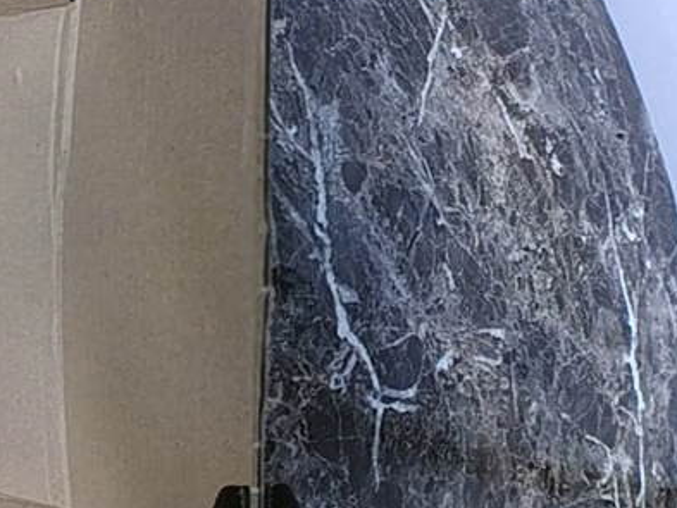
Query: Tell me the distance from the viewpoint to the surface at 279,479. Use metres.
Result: Estimated at 0.263 m.
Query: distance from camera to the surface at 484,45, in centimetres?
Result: Depth: 36.0 cm.
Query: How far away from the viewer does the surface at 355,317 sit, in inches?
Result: It's roughly 11.5 in from the lens.
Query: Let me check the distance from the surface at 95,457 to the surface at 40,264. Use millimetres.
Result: My estimate is 75 mm.
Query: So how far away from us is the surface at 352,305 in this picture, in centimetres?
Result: Estimated at 29.0 cm.
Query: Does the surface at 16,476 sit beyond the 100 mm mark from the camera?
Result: yes
